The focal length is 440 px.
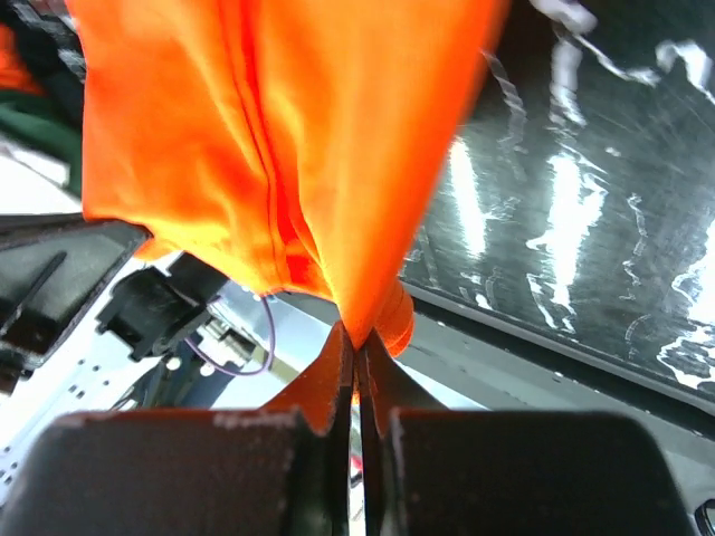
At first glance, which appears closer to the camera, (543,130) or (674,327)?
(543,130)

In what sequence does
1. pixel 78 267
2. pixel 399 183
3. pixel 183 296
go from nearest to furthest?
pixel 399 183 < pixel 78 267 < pixel 183 296

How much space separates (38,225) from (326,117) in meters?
0.150

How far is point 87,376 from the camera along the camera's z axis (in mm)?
443

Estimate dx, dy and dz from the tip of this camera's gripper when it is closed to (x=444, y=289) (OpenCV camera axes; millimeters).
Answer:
(54, -8, 132)

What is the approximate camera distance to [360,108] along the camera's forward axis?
0.141 m

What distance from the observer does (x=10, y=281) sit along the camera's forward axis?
0.655ft

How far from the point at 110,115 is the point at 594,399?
0.302 metres

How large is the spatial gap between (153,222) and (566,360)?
23.9 cm

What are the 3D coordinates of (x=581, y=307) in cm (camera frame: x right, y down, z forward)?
(10.6, 1.7, 21.0)

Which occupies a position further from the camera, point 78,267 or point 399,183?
point 78,267

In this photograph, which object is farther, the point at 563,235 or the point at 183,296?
the point at 183,296

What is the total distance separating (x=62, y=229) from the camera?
0.655ft

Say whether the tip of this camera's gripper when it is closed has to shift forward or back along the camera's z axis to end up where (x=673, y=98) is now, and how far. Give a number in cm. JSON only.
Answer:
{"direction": "back", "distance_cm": 3.2}

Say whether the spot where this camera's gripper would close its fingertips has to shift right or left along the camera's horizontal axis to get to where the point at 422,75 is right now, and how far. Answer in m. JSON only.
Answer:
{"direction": "right", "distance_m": 0.020}

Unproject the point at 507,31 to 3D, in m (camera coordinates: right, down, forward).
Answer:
(0.044, -0.072, 0.130)

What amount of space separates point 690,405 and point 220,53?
0.895ft

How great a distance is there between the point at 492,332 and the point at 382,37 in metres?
0.207

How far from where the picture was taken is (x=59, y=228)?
20.0 cm

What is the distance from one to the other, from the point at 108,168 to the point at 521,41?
17.7 cm

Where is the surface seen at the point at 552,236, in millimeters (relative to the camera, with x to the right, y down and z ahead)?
(81, -16, 184)

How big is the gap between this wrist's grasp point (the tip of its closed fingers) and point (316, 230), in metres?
0.039

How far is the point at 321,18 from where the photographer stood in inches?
5.67

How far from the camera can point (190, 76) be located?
7.03 inches

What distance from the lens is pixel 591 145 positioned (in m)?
0.142

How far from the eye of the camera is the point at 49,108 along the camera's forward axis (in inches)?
15.51

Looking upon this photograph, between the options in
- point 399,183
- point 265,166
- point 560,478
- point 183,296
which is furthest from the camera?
point 183,296
